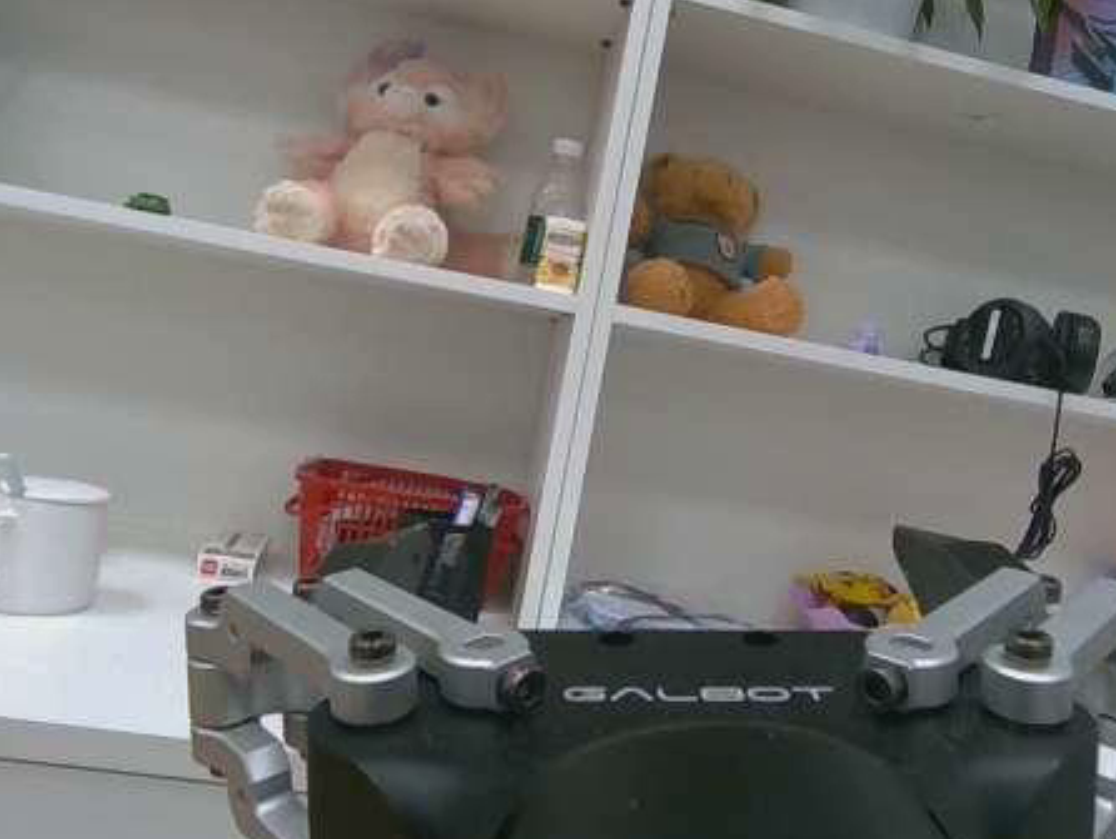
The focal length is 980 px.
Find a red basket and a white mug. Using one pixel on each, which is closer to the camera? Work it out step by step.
Red basket: at (346, 502), depth ≈ 99.4 cm
White mug: at (31, 562), depth ≈ 76.2 cm
Depths: 76.2 < 99.4
Closer to the camera: white mug
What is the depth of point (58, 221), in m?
1.015
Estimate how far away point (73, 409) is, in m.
1.124
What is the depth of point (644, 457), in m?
1.234
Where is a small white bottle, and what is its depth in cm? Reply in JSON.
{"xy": [554, 236], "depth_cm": 101.6}
